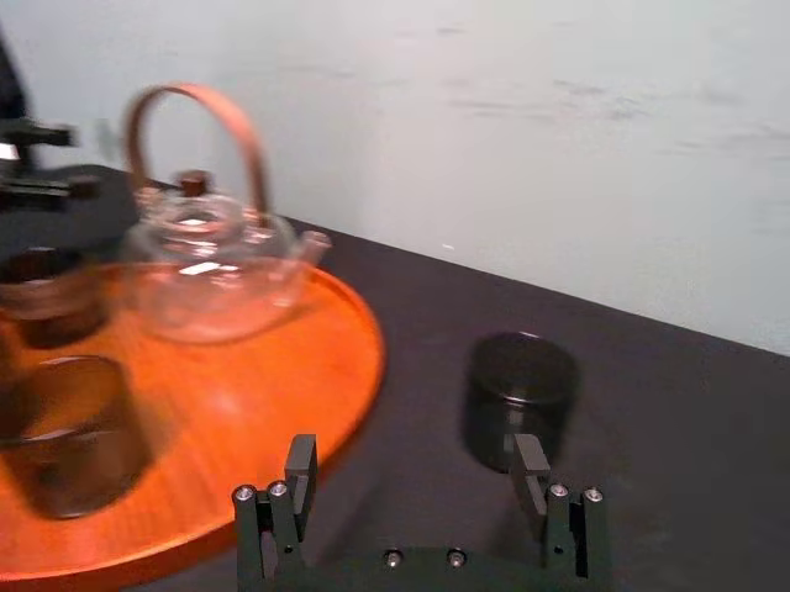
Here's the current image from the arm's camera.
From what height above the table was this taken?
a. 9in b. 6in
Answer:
a. 9in
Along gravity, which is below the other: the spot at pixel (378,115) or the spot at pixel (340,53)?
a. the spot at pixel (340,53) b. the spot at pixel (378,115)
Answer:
b. the spot at pixel (378,115)
